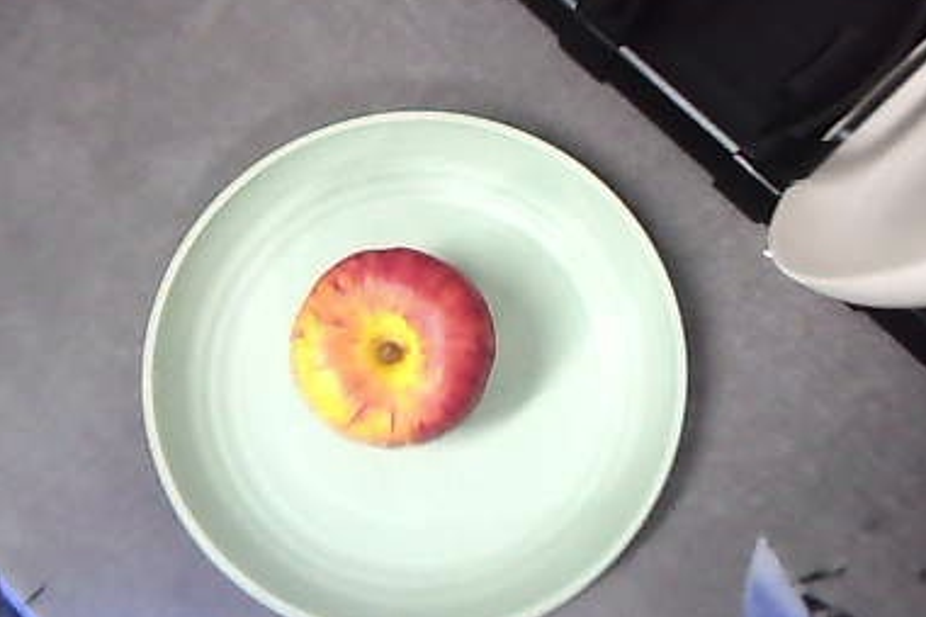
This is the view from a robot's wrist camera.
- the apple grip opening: 7 centimetres
